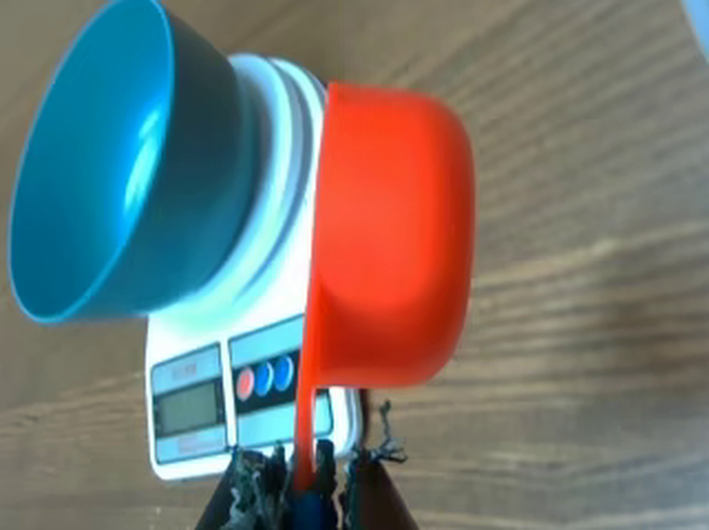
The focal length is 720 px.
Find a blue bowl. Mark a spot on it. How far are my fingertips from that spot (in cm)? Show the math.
Where the fingertips would meet: pixel (331, 494), depth ~ 9.5 cm
Blue bowl: pixel (144, 255), depth ~ 30.0 cm
Forward = object depth - fingertip depth = 30.0 - 9.5 = 20.5 cm
Right of the fingertips ~ -7.8 cm
Down from the fingertips ~ -2.5 cm
Distance = sqrt(forward**2 + right**2 + down**2) = sqrt(20.5**2 + (-7.8)**2 + (-2.5)**2) = 22.1 cm
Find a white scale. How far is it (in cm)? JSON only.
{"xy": [228, 334], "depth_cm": 36.0}
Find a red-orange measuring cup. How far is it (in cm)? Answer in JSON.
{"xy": [394, 204], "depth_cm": 10.9}
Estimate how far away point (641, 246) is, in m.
0.24
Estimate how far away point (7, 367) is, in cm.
62.6
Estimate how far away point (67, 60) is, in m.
0.40
